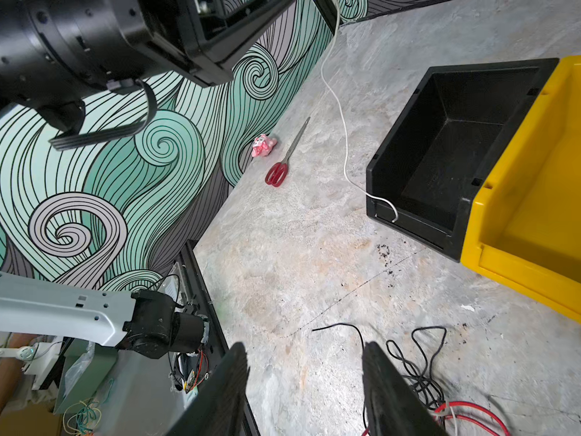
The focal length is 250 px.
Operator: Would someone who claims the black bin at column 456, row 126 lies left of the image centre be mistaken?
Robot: yes
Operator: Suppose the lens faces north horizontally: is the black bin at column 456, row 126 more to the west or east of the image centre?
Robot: east
